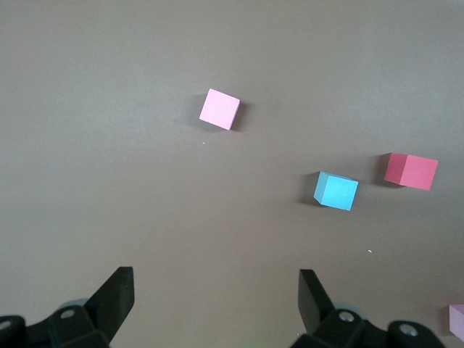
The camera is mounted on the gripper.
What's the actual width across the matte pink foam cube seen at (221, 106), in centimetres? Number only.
6.1
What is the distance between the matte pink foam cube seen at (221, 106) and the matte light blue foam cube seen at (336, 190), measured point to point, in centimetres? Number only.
27.1
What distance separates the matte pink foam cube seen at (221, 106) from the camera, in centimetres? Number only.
52.3
